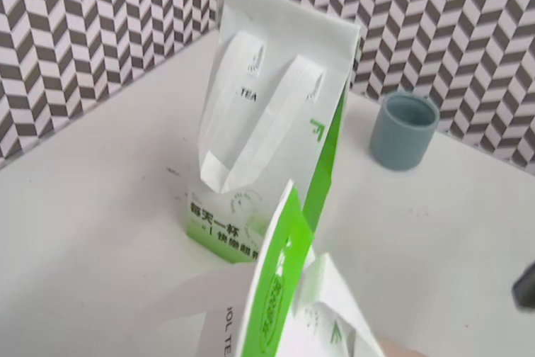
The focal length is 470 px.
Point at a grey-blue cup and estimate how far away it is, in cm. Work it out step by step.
Pixel: (407, 119)
Opposite edges: (387, 168), (416, 95)
Size in the image = √((416 - 387)² + (168 - 95)²) = 79 px
True size ≈ 10.0 cm
Distance from the camera = focal length × true size / size in the image = 470 × 10.0 / 79 = 59.5 cm
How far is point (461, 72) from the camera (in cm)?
72.1
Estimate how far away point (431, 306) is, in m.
0.488
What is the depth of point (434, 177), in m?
0.620
